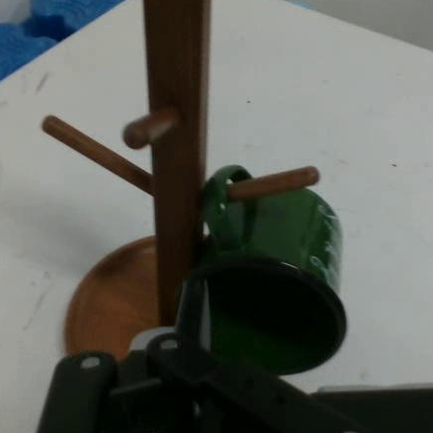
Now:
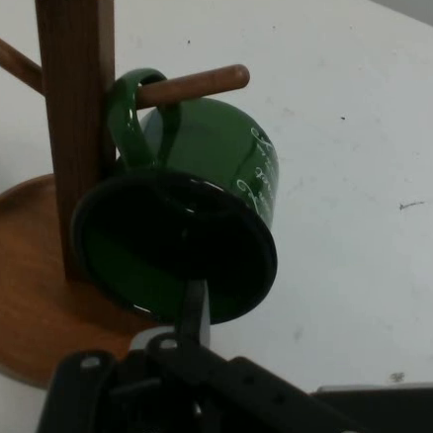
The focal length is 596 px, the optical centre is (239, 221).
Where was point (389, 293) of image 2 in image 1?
out of view
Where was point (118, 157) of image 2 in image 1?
[207, 234]
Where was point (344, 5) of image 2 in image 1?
[389, 52]
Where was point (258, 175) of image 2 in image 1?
[327, 248]
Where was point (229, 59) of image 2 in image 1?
[286, 115]
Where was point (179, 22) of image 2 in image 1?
[238, 82]
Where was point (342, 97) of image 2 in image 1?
[392, 144]
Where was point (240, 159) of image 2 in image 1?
[311, 236]
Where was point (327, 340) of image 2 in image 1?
[391, 380]
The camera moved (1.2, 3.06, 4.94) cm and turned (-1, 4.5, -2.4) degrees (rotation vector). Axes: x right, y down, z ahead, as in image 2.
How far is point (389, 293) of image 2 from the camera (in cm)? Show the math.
Same point in image 1: out of view, so can't triangulate
Depth ~ 38.4 cm
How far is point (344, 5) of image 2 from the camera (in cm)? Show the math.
Same point in image 1: (389, 52)
Lens distortion: small
Corrected for the turn = (389, 52) rotated by (1, -4.5, 2.4) degrees = (348, 49)
Parallax in y = 49 - 5 = 44 px
Pixels from centre = 49 - 221 = -172 px
Depth = (focal length * move down - pixels from centre * move ahead) / parallax = (596 * 3.06 - (-172) * 4.94) / 44 = (1823.76 - (-849.68)) / 44 = 2673.44 / 44 = 60.8 cm
